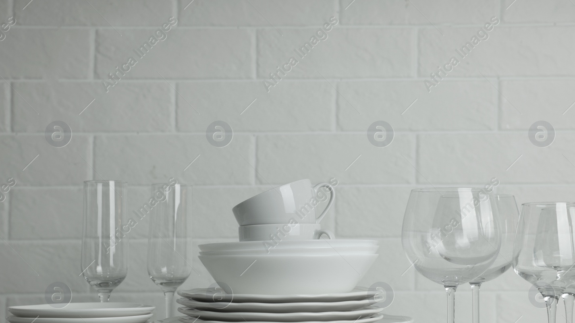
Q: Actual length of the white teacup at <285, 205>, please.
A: 11.6 centimeters.
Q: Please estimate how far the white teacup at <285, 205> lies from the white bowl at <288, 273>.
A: 8.9 centimeters.
